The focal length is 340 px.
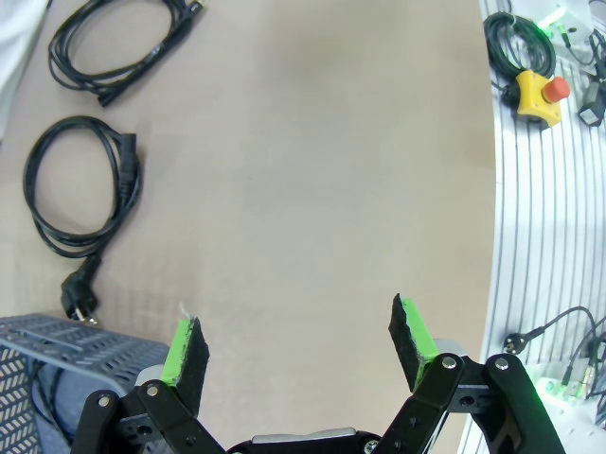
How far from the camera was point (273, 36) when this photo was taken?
1.070ft

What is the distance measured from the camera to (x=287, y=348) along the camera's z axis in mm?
311

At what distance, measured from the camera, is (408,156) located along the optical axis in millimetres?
325

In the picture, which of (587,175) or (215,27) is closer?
(215,27)

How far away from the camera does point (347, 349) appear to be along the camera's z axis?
0.313 m

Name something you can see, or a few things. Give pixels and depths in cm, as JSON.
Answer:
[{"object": "yellow emergency stop", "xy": [536, 94], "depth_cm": 43.0}]

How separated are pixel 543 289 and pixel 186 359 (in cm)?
57.1

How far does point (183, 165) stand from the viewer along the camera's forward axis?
1.036 feet

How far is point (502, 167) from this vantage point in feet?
1.565

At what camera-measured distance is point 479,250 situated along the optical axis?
0.323 meters

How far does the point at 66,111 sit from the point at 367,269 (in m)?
0.377

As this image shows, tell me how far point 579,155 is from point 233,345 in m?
0.661

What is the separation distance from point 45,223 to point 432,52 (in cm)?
46.1

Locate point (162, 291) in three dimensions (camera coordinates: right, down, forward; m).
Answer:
(-0.136, 0.058, 0.309)

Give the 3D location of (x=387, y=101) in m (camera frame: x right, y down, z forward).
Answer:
(0.086, -0.133, 0.327)

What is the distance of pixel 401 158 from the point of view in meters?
0.324

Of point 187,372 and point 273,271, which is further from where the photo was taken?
point 273,271
